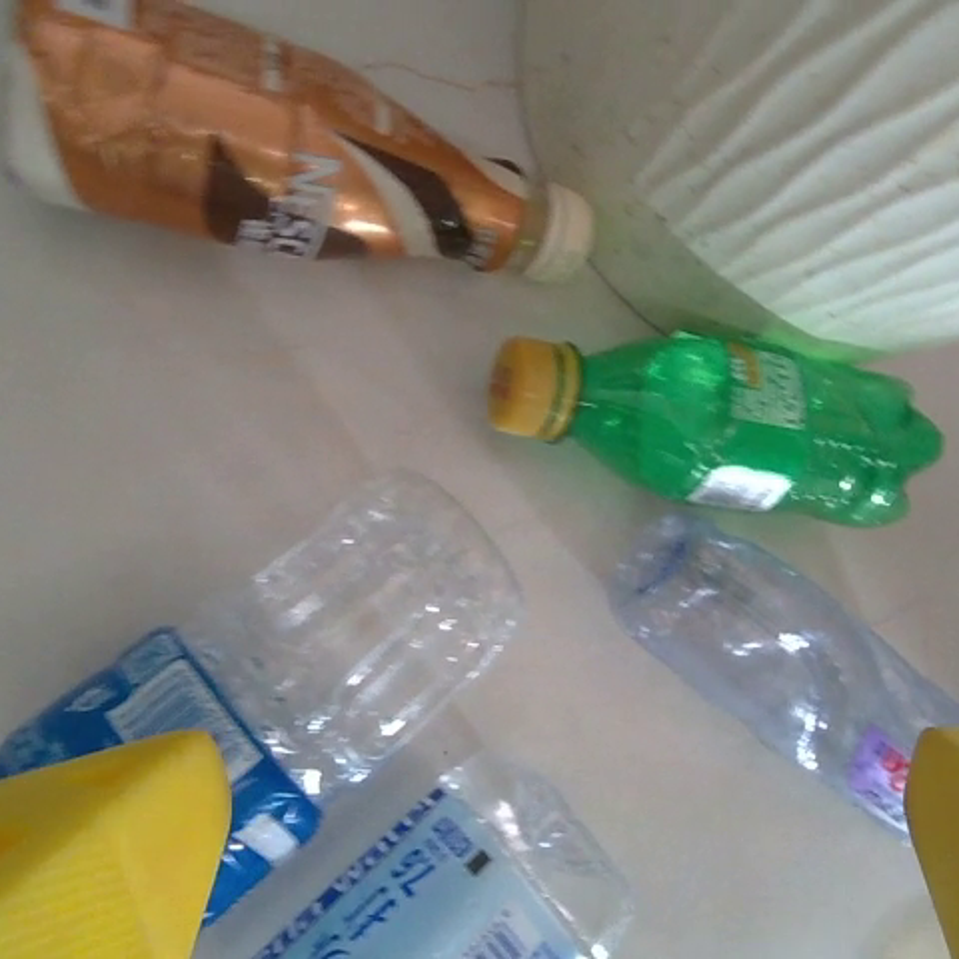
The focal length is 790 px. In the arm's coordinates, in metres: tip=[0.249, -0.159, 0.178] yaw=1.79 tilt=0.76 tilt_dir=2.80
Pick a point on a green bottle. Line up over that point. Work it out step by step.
Green bottle: pixel (714, 420)
Where the gripper would land: (367, 697)
Error right in the picture ≈ 0.102 m
Error up in the picture ≈ 0.078 m
Picture right, in the arm's axes = (cos(yaw), sin(yaw)) = (cos(1.79), sin(1.79)) = (-0.217, 0.976)
Picture up, in the arm's axes = (-sin(yaw), cos(yaw)) = (-0.976, -0.217)
Move = error right · picture right + error up · picture up = 0.102 · (-0.217, 0.976) + 0.078 · (-0.976, -0.217) = (-0.098, 0.083) m
Target = tip + move = (0.249, -0.159) + (-0.098, 0.083) = (0.151, -0.076) m
Length of the move = √((-0.098)² + 0.083²) = 0.128 m
Already lined up (within 0.02 m)? 0.128 ≥ 0.02, so no
